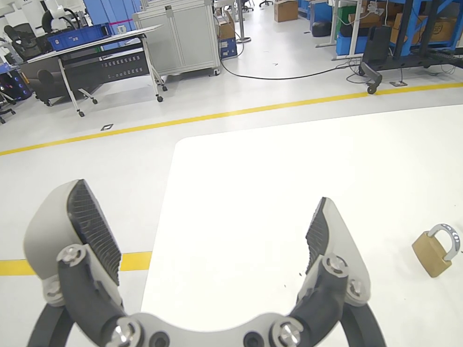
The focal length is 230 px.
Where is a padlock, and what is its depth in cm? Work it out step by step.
Location: (434, 252)
Endpoints: (426, 231), (451, 264)
Apparent span = √((451 - 426)² + (264 - 231)²) = 41 px
Real span ≈ 4.2 cm
Depth = focal length × real span / apparent span = 230 × 4.2 / 41 = 23.6 cm
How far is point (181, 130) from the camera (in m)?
2.086
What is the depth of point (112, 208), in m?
1.490
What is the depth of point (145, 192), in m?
1.548
